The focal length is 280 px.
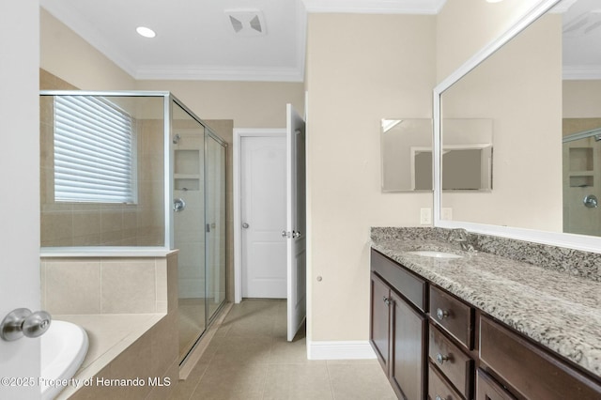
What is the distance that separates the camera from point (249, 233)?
3.40m

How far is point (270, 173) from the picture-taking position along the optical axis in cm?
338

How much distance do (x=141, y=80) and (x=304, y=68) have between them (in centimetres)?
193

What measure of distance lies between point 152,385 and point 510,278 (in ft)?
5.88

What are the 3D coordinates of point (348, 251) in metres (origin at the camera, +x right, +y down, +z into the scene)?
(0.37, 0.39, 2.10)

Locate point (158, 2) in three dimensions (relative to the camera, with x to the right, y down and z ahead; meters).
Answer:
(-1.13, -1.57, 2.20)

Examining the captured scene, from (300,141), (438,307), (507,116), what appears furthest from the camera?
(300,141)

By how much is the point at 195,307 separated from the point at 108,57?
8.50 feet

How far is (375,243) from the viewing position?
197cm

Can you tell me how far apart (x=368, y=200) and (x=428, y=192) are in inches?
18.3

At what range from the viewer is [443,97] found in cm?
202

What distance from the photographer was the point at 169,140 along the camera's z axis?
1840 mm

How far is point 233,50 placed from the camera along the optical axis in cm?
285

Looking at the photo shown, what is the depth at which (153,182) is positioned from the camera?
1925 mm

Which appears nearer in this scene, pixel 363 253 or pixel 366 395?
pixel 366 395

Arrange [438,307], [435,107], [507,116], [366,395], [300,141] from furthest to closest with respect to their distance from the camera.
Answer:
[300,141] > [435,107] > [366,395] > [507,116] > [438,307]

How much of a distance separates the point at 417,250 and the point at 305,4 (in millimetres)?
1910

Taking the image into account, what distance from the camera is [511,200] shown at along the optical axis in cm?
141

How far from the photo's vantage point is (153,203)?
193 centimetres

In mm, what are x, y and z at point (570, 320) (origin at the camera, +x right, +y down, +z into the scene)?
(616, 275, 632)

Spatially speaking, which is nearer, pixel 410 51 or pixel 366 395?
pixel 366 395

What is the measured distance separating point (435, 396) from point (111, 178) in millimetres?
2354
